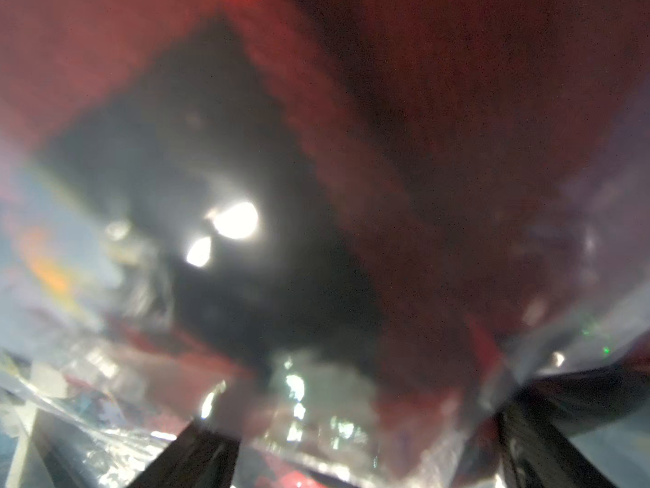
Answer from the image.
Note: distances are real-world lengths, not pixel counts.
Pixel 203,426 and pixel 639,348 are 10.9 centimeters apart.
Pixel 203,426 has a depth from the camera of 8.1 centimeters.
Pixel 560,398 and pixel 594,403 are 0.8 centimeters apart.
The range from the camera to pixel 499,453 is 8.8 centimeters.
The camera sees pixel 607,466 at a depth of 7.9 centimeters.
The estimated depth of pixel 594,403 from the camera is 7.4 centimeters.
Pixel 560,398 sits 7.6 centimeters from the camera.
